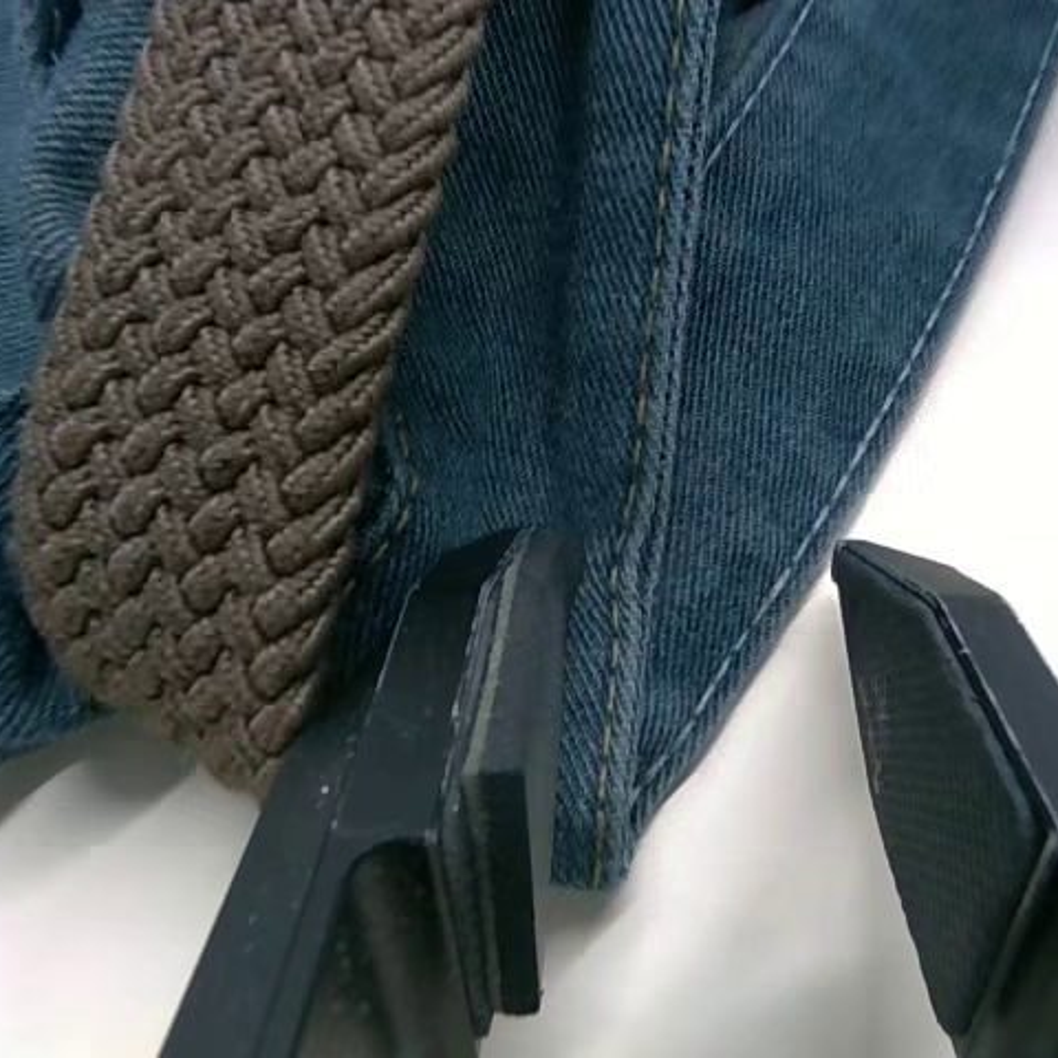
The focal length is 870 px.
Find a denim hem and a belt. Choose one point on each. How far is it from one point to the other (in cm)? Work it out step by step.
Denim hem: pixel (790, 285), depth ≈ 11.0 cm
Belt: pixel (212, 331), depth ≈ 7.0 cm
Offset in the image plane ≈ 5.5 cm
Depth offset = 11.0 − 7.0 = 4.0 cm
Distance = √(offset in the image plane² + depth offset²) = √(5.5² + 4.0²) = 6.8 cm
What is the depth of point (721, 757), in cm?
10.5
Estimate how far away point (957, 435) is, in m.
0.121
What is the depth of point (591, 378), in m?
0.097
